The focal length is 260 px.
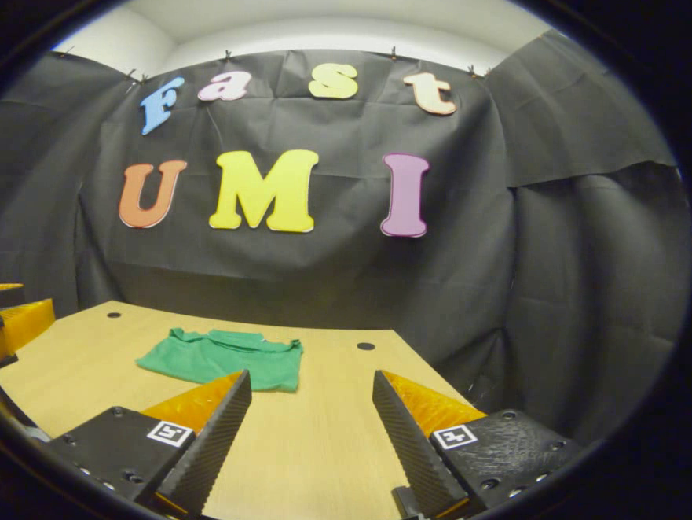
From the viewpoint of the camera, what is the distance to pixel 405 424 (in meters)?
0.087

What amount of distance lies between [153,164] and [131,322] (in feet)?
2.209

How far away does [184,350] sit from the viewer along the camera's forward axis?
0.495 meters

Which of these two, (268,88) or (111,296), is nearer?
(111,296)

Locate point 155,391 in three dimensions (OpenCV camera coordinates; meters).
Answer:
(-0.362, 0.294, 0.319)

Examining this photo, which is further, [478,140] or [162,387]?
[478,140]

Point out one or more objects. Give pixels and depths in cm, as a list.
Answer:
- shirt (220,359): 50.3 cm

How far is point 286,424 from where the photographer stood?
342 millimetres

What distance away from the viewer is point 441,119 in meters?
0.803

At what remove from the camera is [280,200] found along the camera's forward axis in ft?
2.528

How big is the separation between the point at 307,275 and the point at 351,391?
42.8cm

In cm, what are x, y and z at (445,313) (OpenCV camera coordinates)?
(35.0, 20.6, 81.0)

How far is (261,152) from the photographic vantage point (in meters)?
0.766

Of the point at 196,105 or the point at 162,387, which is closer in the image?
the point at 162,387

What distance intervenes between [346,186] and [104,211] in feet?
3.178

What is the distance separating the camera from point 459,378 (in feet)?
2.632

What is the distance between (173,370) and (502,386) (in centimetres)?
100.9

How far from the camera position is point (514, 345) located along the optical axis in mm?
678
